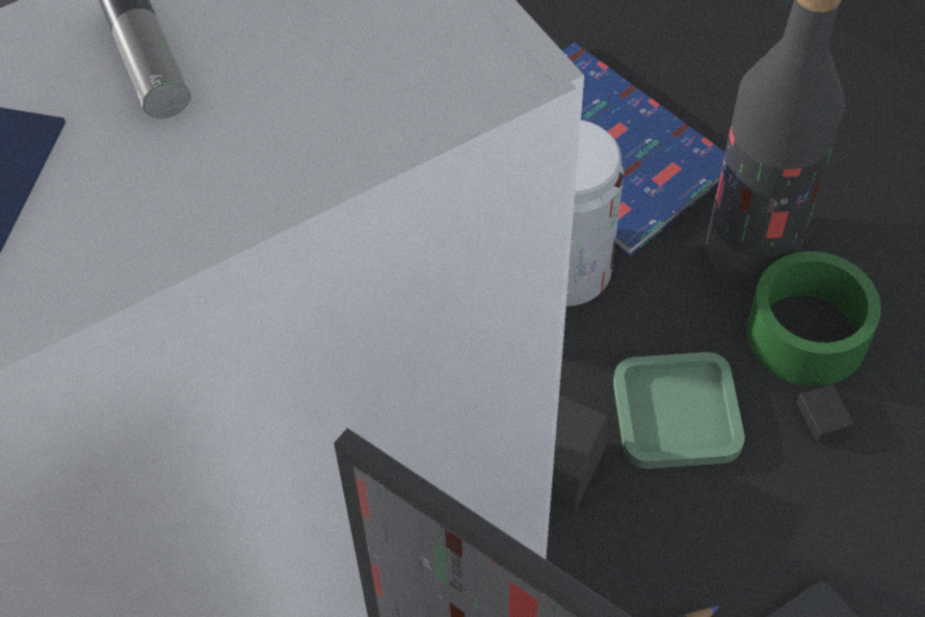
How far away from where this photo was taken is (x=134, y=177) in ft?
1.678

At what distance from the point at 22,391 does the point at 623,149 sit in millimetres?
805

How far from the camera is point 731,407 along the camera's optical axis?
1.071 m

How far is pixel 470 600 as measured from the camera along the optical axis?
0.545m

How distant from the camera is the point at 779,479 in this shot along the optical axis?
1050 mm

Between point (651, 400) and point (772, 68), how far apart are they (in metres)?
0.270

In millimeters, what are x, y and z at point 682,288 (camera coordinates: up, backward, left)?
(16, -1147, -180)

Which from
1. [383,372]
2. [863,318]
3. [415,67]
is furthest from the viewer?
[863,318]

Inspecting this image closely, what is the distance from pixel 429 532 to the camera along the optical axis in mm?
519

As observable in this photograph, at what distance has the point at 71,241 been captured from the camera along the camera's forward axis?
1.627ft

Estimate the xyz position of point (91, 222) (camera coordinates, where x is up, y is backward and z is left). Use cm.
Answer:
(3.1, -50.0, 13.2)

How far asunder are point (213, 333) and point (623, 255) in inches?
27.10

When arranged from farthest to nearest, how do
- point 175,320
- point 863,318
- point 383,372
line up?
point 863,318
point 383,372
point 175,320

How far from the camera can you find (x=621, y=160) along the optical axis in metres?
1.207

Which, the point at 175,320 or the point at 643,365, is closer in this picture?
the point at 175,320

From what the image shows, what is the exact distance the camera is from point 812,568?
1010mm

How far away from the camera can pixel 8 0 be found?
1.345 m

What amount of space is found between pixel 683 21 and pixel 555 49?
0.808 meters

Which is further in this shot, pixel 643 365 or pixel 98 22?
pixel 643 365

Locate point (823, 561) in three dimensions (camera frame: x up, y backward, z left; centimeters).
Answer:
(-18.2, -101.3, -26.0)

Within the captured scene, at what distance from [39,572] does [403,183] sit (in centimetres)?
22.3

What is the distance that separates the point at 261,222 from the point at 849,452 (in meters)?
0.684

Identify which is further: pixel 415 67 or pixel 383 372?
pixel 383 372
